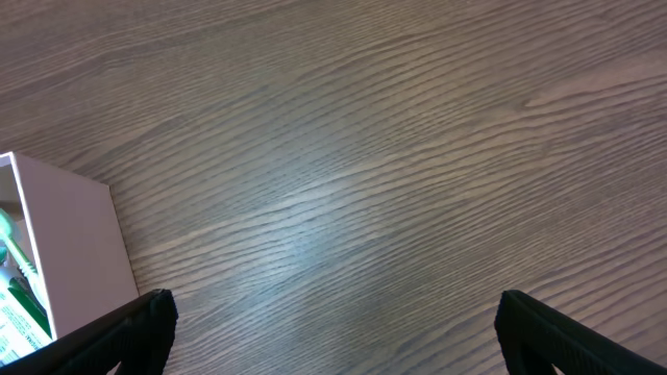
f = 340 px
<question>What is the separation between the fingertips and the box at (56, 203)? [mm] Roughly is fine. Reply in plain English.</question>
<answer>Approximately 255mm.</answer>
